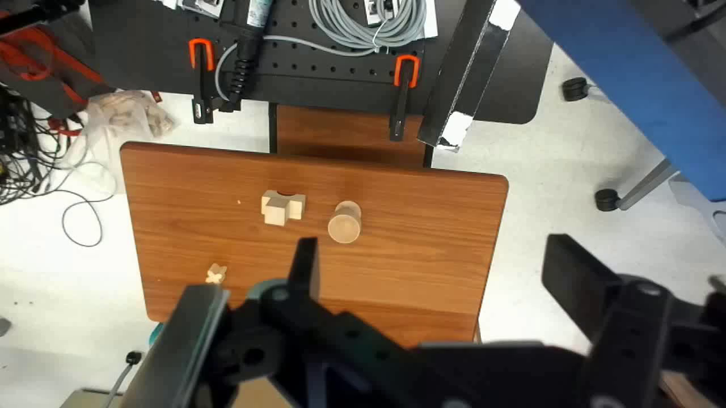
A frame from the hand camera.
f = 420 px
the black perforated bench at (324, 70) depth (from camera):
21.3 in
pixel (195, 178) distance to camera:
25.6 in
real distance the black perforated bench at (324, 70) to pixel (590, 195):
46.3 in
viewer distance to the block at (296, 205):
24.0 in
the table at (408, 226) or pixel (590, 195) in front:
the table at (408, 226)
estimated depth of pixel (514, 149):
52.9 in
